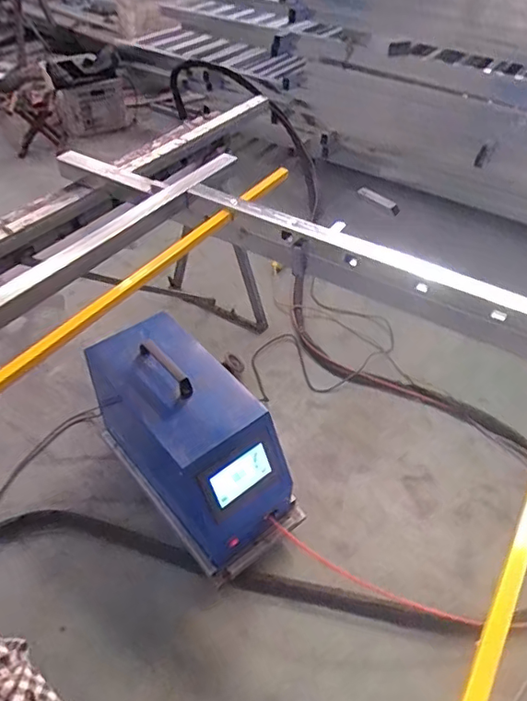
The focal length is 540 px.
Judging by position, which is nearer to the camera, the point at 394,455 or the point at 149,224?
the point at 149,224

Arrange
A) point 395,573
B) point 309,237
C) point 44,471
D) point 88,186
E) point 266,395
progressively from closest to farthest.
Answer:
point 309,237
point 88,186
point 395,573
point 44,471
point 266,395

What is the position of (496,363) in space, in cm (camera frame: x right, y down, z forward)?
(83.5, 4.8, 192.7)

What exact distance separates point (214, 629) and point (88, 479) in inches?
21.95

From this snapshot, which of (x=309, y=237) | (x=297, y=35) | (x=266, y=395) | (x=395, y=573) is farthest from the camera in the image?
(x=297, y=35)

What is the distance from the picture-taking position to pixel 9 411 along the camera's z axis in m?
1.744

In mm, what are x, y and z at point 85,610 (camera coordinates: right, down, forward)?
(-439, 640, 1321)

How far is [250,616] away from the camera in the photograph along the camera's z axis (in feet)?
4.328

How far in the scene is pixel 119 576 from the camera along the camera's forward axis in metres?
1.368

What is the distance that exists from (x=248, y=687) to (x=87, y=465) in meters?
0.755

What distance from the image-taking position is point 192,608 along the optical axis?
132.8 cm

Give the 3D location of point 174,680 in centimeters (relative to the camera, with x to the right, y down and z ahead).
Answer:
(-20.6, 76.6, 124.5)

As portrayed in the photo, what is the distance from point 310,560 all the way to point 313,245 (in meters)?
0.825

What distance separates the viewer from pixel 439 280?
96.3 cm

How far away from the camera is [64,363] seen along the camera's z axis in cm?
180.2

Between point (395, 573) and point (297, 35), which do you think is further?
point (297, 35)

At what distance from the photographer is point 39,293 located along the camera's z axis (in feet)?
3.012

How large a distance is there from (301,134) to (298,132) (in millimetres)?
22

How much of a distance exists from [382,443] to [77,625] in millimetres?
987

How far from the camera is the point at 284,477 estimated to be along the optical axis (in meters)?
1.320

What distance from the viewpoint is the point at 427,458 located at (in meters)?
1.657

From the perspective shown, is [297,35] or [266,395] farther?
[297,35]

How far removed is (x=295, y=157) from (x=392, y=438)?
5.343 feet
